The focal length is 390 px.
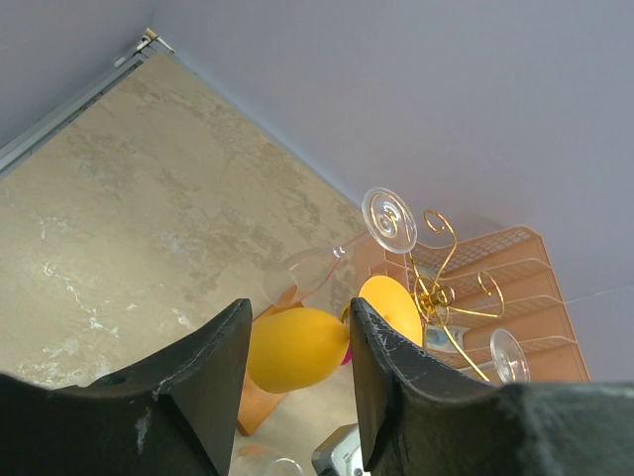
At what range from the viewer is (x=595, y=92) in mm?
648

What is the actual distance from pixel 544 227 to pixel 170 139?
0.821 metres

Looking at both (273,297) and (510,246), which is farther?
(510,246)

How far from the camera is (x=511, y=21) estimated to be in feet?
1.972

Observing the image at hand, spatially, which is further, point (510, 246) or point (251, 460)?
point (510, 246)

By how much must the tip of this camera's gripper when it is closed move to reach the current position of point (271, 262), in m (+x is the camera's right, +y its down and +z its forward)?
(-0.083, 0.013, 0.555)

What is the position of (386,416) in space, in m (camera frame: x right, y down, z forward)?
(0.012, 0.032, 0.070)

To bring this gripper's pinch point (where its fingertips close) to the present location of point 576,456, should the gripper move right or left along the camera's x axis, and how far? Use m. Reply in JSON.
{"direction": "right", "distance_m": 0.028}

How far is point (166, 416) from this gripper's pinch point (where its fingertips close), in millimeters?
86

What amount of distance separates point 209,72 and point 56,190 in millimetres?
408

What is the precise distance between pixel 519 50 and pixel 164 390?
2.449 ft

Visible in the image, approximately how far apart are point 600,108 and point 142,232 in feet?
2.597

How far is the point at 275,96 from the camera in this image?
0.798m

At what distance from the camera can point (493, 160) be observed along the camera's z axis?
2.582 feet

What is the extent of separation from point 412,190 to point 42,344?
0.739m

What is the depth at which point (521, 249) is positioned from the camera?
87.4cm

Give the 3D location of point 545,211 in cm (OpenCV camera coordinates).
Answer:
(49.7, -6.6, 85.1)

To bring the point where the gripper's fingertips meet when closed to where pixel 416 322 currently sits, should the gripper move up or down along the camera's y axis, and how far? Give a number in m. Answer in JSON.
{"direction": "down", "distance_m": 0.044}

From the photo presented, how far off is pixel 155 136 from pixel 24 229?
0.257m

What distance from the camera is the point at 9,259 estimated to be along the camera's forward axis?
1.492ft

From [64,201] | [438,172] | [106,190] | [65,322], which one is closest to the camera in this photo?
[65,322]

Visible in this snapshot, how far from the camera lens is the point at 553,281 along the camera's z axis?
0.804 metres

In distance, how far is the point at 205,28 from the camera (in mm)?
727

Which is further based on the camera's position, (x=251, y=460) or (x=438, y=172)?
(x=438, y=172)

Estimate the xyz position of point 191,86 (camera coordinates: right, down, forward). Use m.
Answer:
(-0.257, -0.304, 0.755)

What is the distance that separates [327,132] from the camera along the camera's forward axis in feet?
2.731

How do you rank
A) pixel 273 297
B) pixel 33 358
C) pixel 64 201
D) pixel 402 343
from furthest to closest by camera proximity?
pixel 273 297 → pixel 64 201 → pixel 33 358 → pixel 402 343
